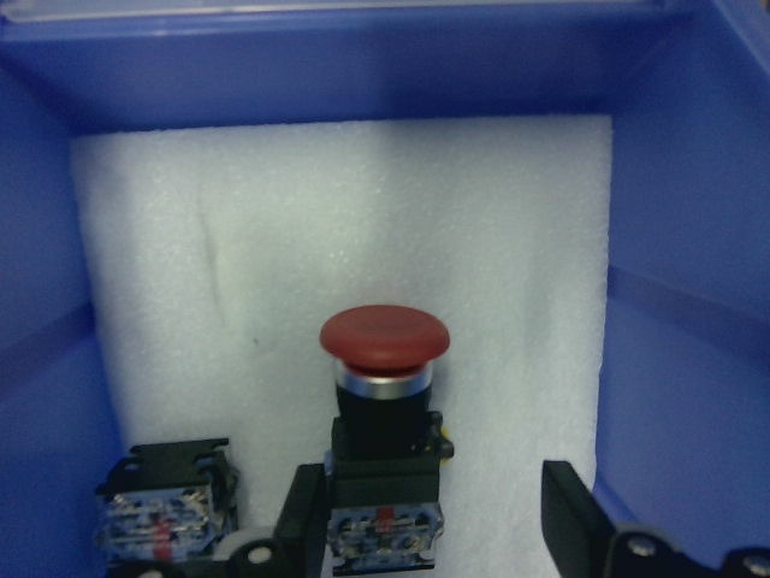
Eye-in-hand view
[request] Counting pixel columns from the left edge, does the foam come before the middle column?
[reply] Yes.
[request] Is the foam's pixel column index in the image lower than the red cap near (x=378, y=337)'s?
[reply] Yes.
